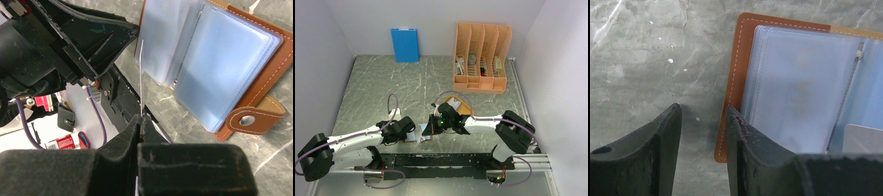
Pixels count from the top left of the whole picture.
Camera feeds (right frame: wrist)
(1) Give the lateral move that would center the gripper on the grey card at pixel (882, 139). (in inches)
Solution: right 3.4 in
